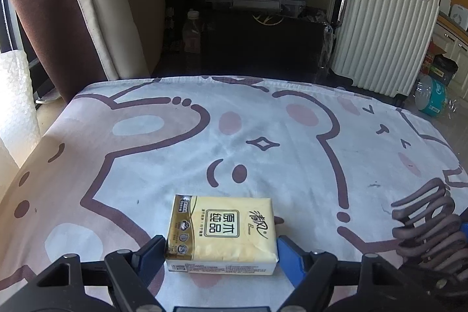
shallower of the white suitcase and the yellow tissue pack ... the yellow tissue pack
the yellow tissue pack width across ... 67 mm
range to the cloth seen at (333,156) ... 267 mm
